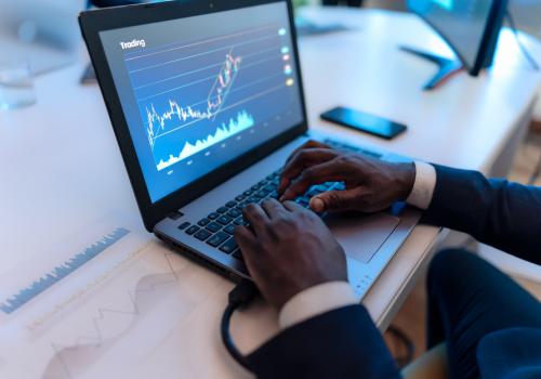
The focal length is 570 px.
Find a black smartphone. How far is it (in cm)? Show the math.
Location: (364, 122)
Endpoints: (321, 114), (405, 130)
Span in pixels = sqrt((405 - 321)^2 + (130 - 114)^2) = 86 px
Physical span ≈ 15.4 cm
Depth = focal length * physical span / span in pixels = 570 * 15.4 / 86 = 102.1 cm
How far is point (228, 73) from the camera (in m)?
0.804
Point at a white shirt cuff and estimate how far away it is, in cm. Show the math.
Location: (316, 302)
Endpoints: (278, 317), (352, 288)
Span in pixels = sqrt((352 - 278)^2 + (317 - 288)^2) = 79 px
Physical span ≈ 7.9 cm
Depth = focal length * physical span / span in pixels = 570 * 7.9 / 79 = 57.0 cm
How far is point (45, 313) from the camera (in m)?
0.618
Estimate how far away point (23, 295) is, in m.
0.641
